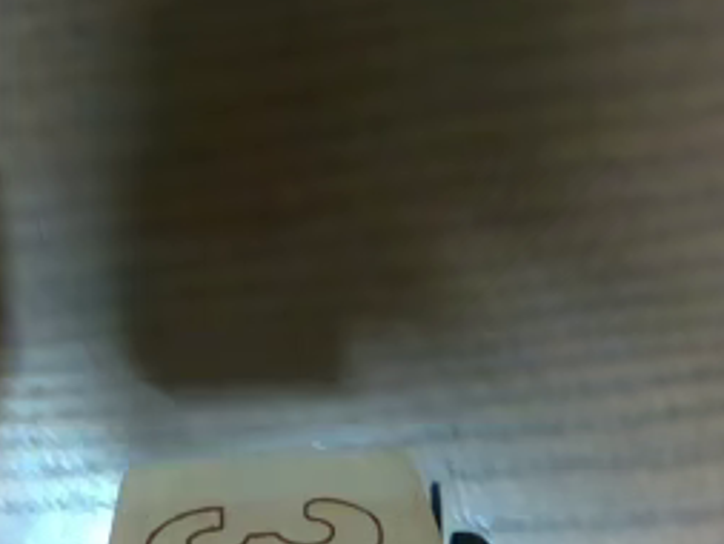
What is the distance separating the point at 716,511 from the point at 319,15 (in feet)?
0.296

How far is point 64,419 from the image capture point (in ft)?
0.422

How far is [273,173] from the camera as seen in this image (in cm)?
12.7

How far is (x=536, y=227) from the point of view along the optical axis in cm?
13.1

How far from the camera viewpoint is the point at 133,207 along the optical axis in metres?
0.126

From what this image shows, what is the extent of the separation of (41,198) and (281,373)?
0.041 metres

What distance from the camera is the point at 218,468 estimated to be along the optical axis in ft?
0.293

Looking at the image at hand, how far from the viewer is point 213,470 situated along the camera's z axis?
0.291ft

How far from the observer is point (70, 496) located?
0.427 feet

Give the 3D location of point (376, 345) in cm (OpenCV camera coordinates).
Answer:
(0.2, 1.0, 13.1)

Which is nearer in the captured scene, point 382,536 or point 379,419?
point 382,536

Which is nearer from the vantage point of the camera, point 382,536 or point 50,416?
point 382,536

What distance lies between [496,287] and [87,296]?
5.7 centimetres

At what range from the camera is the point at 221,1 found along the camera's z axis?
0.124m

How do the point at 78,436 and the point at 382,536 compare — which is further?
the point at 78,436

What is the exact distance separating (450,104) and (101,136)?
48 mm

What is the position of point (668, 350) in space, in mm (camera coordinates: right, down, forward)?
(42, 11, 135)

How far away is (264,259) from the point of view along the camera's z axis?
0.128 metres

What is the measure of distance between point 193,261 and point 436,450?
44 mm

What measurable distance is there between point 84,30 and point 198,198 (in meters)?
0.027

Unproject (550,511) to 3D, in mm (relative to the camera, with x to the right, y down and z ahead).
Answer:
(27, 35, 137)
